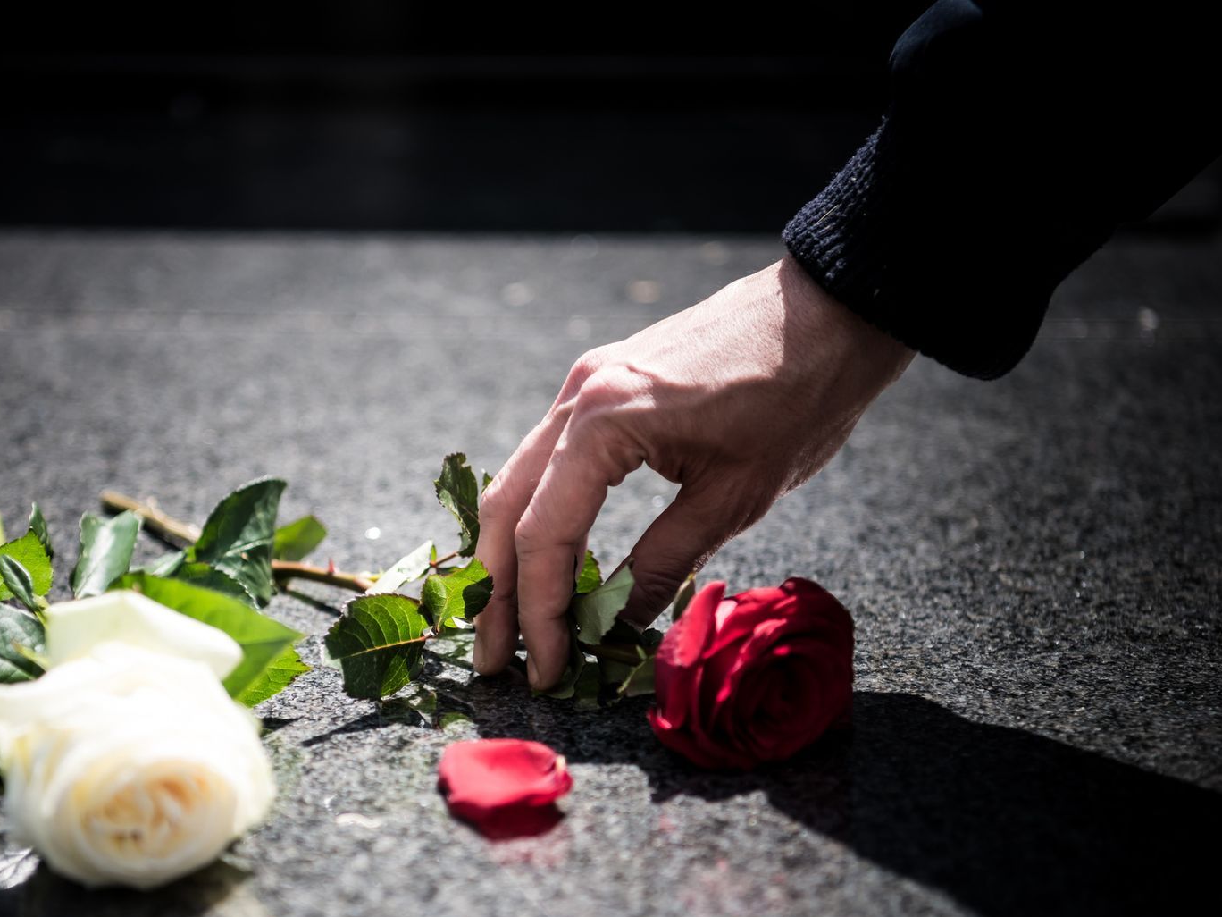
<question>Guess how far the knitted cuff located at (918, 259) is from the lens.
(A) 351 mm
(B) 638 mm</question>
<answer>B</answer>
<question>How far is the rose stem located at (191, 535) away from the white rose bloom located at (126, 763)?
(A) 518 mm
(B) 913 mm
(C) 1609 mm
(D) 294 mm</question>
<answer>D</answer>
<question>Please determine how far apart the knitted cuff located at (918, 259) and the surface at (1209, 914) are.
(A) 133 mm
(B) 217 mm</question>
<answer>B</answer>
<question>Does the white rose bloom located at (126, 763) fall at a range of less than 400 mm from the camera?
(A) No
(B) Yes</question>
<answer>A</answer>
